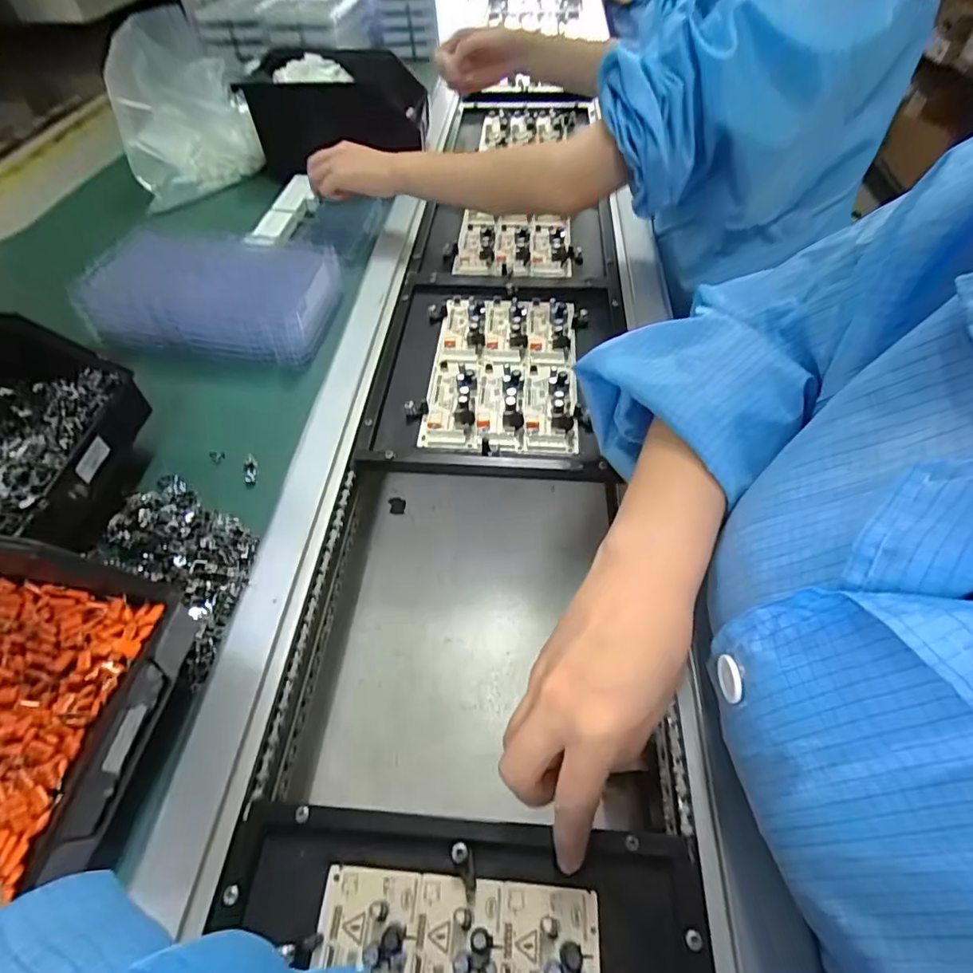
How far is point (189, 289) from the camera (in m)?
0.491
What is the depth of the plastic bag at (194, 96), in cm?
67.6
